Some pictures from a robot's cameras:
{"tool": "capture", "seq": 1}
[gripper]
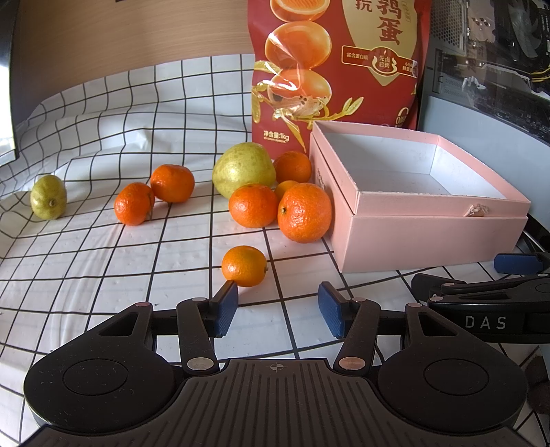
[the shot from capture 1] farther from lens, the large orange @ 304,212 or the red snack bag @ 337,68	The red snack bag
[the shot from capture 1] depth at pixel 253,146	24 cm
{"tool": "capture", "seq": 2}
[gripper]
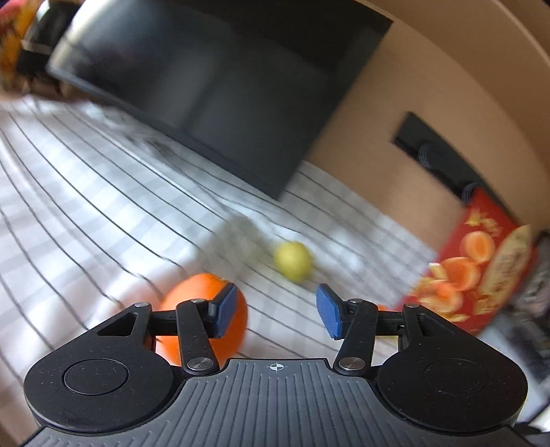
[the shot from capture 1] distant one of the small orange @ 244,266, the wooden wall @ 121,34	The wooden wall
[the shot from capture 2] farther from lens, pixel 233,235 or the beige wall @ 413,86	The beige wall @ 413,86
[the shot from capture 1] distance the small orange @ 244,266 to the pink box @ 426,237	13 cm
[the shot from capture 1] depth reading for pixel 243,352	13 cm
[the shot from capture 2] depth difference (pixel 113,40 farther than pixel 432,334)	28 cm
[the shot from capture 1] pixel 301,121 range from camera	32 cm
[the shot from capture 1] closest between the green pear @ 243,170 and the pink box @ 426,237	The pink box
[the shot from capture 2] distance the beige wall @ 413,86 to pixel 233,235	49 cm
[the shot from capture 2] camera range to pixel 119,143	35 cm
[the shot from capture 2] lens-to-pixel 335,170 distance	53 cm
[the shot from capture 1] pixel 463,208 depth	15 cm
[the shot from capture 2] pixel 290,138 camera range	39 cm
